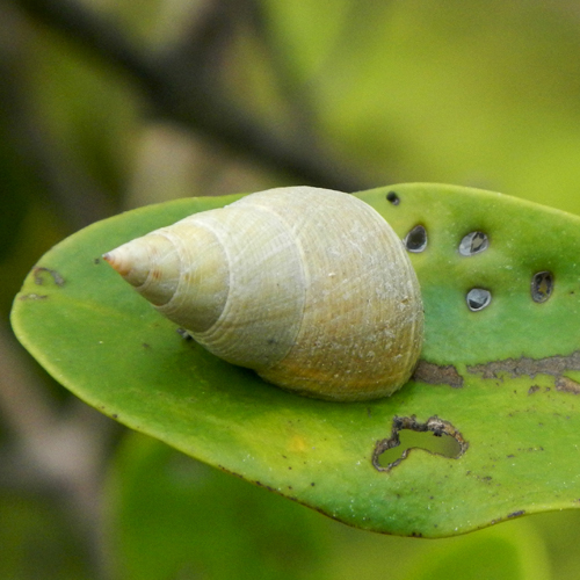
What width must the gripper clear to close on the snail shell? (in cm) 1.3 cm
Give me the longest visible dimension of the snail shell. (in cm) 2.2 cm
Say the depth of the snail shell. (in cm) 7.0 cm
